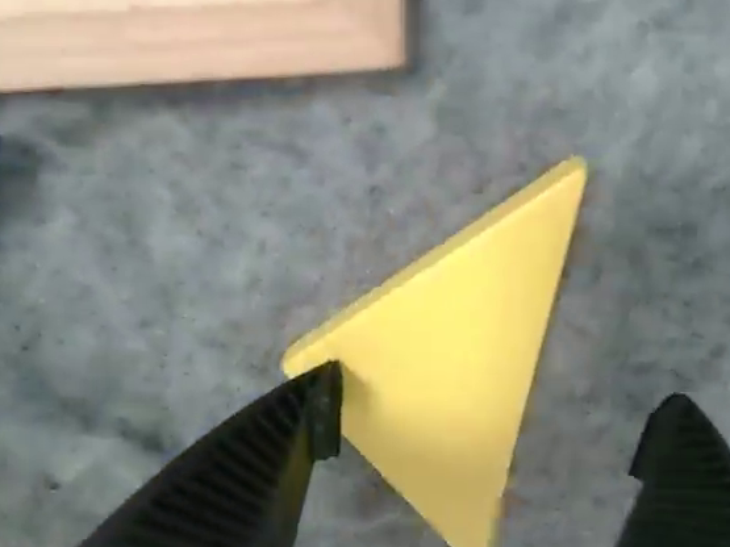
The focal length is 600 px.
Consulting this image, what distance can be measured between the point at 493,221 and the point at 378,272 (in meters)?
0.03

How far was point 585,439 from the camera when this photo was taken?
0.14m

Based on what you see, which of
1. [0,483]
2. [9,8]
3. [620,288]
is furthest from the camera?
[0,483]

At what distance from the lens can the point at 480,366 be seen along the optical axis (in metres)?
0.11

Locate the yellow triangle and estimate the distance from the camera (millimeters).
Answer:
(467, 353), 109 millimeters

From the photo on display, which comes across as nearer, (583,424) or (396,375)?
(396,375)

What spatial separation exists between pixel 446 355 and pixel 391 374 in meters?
0.01

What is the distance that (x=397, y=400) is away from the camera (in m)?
0.12

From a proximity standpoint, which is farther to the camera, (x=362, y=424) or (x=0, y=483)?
(x=0, y=483)

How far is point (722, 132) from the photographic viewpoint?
0.10m

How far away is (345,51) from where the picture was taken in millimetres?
89

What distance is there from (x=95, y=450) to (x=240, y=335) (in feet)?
0.16

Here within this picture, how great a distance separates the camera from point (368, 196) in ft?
0.36

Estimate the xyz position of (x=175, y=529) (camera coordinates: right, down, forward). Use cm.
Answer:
(-2.6, 3.5, 8.1)

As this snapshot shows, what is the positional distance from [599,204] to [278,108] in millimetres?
60

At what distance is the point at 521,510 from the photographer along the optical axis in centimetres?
14.6

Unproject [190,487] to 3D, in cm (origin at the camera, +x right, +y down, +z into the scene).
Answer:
(-2.6, 3.2, 8.8)

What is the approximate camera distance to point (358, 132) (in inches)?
4.11
